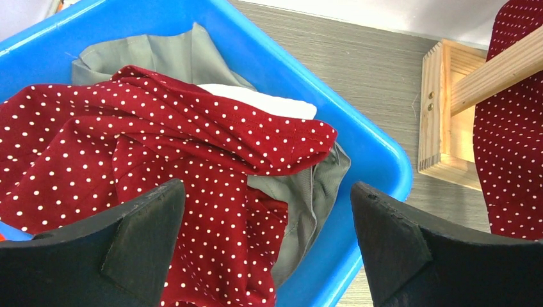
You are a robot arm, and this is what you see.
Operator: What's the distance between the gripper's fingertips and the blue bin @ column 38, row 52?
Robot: 290 millimetres.
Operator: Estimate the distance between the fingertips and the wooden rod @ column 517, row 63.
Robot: 357 millimetres.
